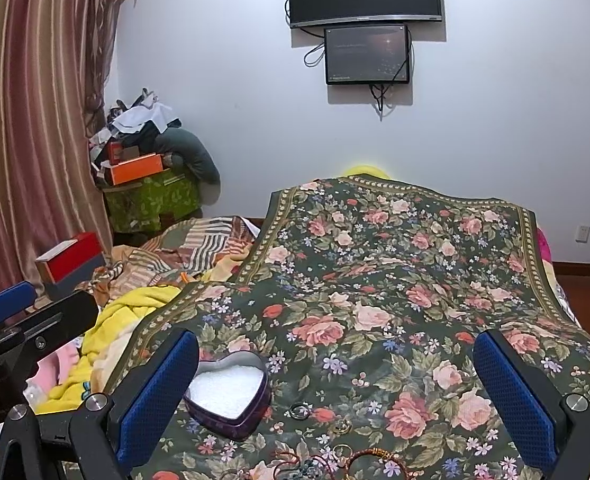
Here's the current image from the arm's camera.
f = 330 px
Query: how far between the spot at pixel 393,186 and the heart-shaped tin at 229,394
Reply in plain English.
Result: Straight-line distance, the spot at pixel 393,186 to the heart-shaped tin at 229,394: 0.793 m.
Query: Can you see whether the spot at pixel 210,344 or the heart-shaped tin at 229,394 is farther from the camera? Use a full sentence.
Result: For the spot at pixel 210,344 versus the heart-shaped tin at 229,394, the deeper object is the spot at pixel 210,344.
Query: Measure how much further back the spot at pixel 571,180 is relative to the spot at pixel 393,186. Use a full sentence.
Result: Compared with the spot at pixel 393,186, the spot at pixel 571,180 is farther from the lens by 0.268 m.
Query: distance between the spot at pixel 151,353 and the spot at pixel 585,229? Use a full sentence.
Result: The actual distance between the spot at pixel 151,353 and the spot at pixel 585,229 is close to 1.982 m.
